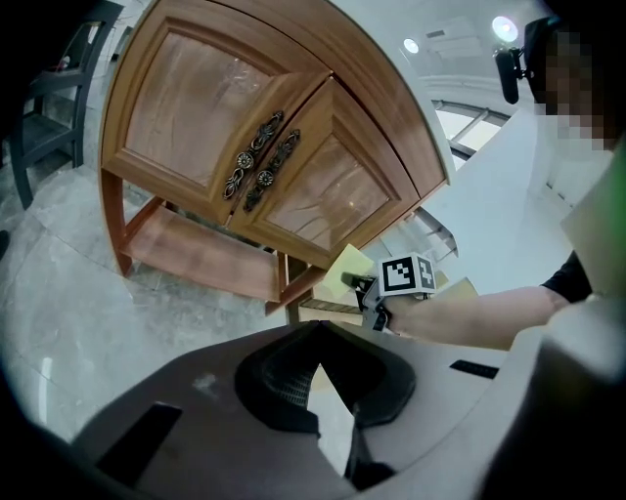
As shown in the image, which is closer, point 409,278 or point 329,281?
point 409,278

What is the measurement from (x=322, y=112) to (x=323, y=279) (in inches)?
14.61

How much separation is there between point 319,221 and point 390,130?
0.193 m

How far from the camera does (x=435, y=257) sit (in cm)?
157.8

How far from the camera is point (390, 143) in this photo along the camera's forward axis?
180mm

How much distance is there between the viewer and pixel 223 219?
22.5 centimetres

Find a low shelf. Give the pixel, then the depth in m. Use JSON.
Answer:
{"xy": [196, 254], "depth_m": 0.400}

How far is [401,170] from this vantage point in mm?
214

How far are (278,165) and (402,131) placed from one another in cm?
19.0

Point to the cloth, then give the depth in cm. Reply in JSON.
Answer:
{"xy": [347, 269], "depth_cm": 35.5}

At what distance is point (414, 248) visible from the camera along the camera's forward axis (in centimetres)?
183.8

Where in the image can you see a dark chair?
(49,108)

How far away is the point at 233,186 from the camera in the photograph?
187mm

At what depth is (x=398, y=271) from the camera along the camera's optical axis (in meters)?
0.218

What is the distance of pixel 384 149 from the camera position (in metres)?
0.188

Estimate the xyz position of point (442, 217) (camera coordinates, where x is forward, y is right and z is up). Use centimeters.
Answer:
(181.4, 192.6, 47.2)

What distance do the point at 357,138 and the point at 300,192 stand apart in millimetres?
118

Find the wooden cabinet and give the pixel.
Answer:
(191,102)

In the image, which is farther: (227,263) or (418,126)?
(227,263)

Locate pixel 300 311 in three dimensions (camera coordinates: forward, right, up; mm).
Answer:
(619, -64, -277)

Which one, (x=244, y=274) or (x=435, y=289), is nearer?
(x=435, y=289)
